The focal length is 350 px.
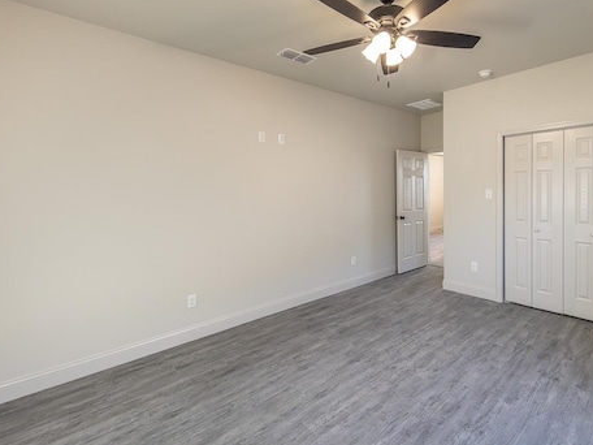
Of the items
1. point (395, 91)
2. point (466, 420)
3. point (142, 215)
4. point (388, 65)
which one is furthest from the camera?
point (395, 91)

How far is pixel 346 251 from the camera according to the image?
4929mm

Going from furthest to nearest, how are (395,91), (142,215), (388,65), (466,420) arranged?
(395,91) → (142,215) → (388,65) → (466,420)

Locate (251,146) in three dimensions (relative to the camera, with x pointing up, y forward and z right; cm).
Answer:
(83, 396, -46)

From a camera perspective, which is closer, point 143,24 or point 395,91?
point 143,24

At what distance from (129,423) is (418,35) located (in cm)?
317

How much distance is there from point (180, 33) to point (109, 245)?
6.18 feet

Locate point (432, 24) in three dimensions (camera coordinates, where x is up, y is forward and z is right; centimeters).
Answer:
(162, 278, 112)

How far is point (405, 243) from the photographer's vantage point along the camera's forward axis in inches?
223

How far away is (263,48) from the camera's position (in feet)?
11.1

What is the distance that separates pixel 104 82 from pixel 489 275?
4.53 meters

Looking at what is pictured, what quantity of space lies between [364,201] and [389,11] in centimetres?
312

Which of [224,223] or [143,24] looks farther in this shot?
[224,223]

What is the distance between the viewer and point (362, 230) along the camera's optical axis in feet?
16.8

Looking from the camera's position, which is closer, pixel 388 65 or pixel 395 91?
pixel 388 65

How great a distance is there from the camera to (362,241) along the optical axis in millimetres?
5132

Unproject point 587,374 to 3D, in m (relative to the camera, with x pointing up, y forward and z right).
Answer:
(-1.16, 2.37, 2.23)

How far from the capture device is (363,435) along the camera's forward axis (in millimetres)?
1984

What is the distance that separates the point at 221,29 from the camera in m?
3.06

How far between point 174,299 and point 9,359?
1.18 m

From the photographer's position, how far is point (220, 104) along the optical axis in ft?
12.3

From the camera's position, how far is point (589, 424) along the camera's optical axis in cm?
185

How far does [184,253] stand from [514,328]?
340cm
